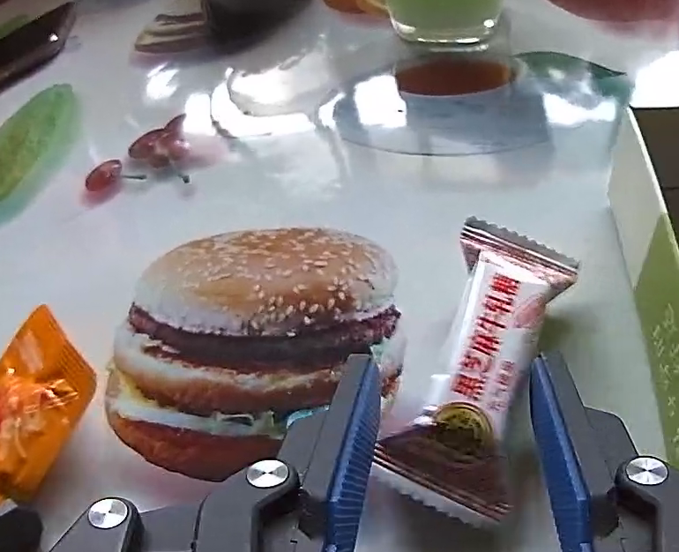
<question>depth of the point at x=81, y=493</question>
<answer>It's roughly 14 centimetres from the lens.</answer>
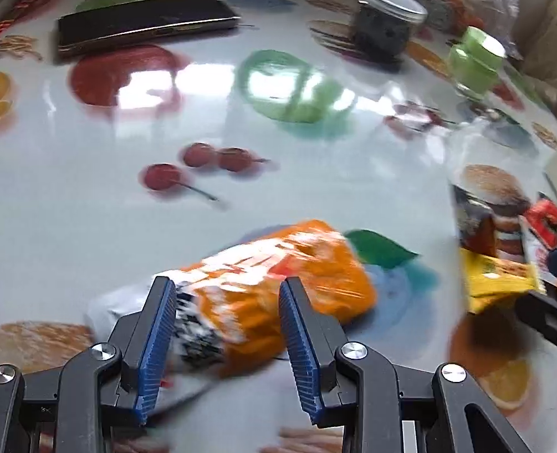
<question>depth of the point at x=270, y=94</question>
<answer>It's roughly 22 centimetres from the lens.</answer>
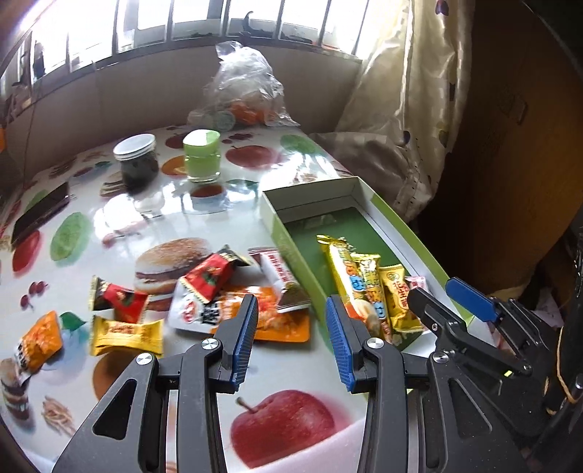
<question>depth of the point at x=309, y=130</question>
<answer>It's roughly 66 centimetres from the lens.</answer>
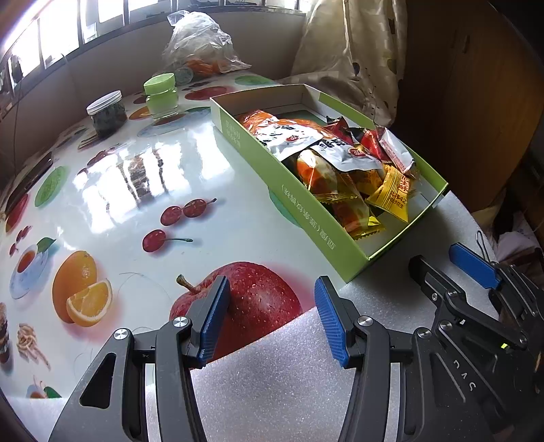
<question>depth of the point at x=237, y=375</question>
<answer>It's roughly 9 centimetres from the lens.</answer>
